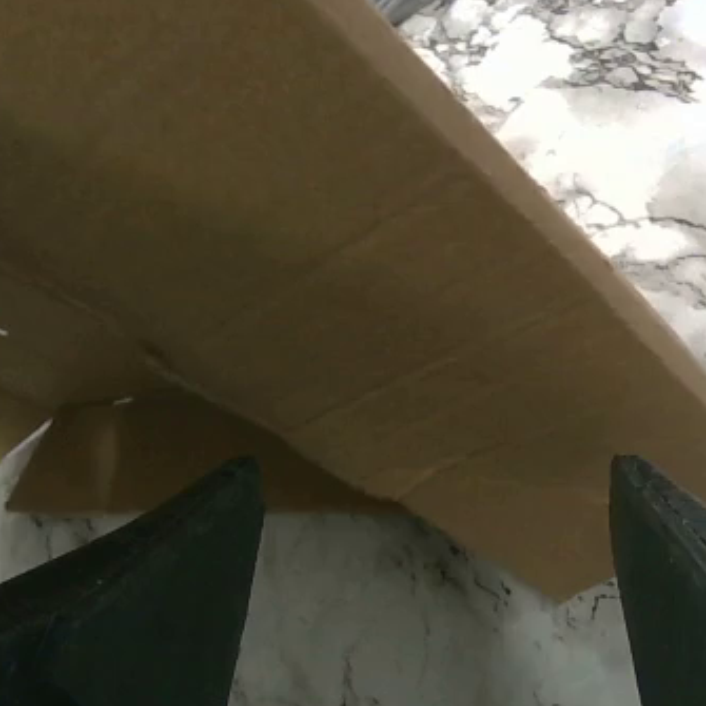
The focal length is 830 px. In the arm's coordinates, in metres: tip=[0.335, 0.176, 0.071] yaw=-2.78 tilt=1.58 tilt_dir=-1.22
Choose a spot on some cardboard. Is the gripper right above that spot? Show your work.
Cardboard: pixel (112, 152)
Spot straight below the gripper: (431, 472)
Offset right in the picture ≈ 0.005 m (as if seen from straight overhead; perspective puts the point's pixel left of the landing spot)
Offset up in the picture ≈ 0.004 m
Picture right, in the arm's axes = (cos(yaw), sin(yaw)) = (cos(-2.78), sin(-2.78)) = (-0.935, -0.354)
Picture up, in the arm's axes = (-sin(yaw), cos(yaw)) = (0.354, -0.935)
Move = offset right × picture right + offset up × picture up = 0.005 × (-0.935, -0.354) + 0.004 × (0.354, -0.935) = (-0.003, -0.006) m
Target = tip + move = (0.335, 0.176) + (-0.003, -0.006) = (0.332, 0.170) m
Length of the move = √((-0.003)² + (-0.006)²) = 0.007 m
Lined up (within 0.02 m)? 0.007 < 0.02, so yes
